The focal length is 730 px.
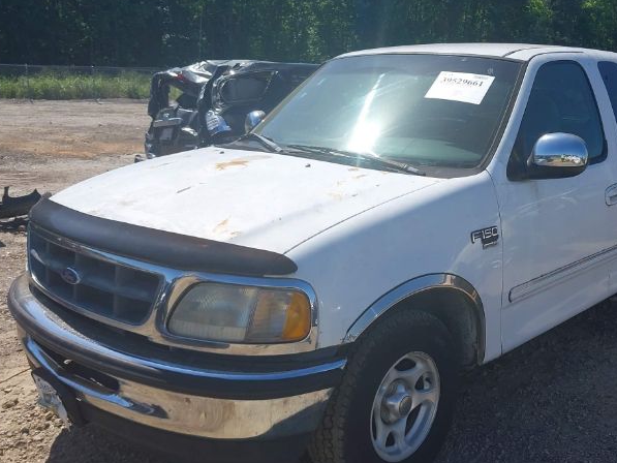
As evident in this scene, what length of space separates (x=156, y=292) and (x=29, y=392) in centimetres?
195

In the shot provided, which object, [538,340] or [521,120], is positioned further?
[538,340]

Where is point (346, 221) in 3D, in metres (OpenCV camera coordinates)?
(0.16, -0.04, 2.95)

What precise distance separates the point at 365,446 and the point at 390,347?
1.41 feet

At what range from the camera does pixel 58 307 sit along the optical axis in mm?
3235

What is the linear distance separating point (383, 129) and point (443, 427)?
62.0 inches

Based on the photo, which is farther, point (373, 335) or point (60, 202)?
point (60, 202)

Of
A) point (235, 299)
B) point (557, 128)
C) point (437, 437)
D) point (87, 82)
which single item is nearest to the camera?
point (235, 299)

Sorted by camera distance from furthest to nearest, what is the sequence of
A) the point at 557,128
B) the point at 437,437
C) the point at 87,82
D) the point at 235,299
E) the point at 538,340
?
the point at 87,82 > the point at 538,340 > the point at 557,128 > the point at 437,437 > the point at 235,299

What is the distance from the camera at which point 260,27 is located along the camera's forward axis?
61.7 m

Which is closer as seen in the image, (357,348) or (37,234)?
(357,348)

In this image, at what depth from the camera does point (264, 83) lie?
10.5 metres

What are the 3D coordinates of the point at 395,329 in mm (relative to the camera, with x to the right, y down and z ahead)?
(359, 404, 2988)

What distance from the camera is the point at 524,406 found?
4.17 m

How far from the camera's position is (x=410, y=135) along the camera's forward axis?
3823 mm

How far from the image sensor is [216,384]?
8.64 ft

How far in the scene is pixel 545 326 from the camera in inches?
156

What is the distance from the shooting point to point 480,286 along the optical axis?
338cm

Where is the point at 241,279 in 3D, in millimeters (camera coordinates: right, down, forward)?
(-244, 176, 2686)

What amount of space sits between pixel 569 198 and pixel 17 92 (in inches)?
1154

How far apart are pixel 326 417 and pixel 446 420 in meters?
0.81

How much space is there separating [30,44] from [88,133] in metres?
36.9

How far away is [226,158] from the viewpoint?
13.2 ft
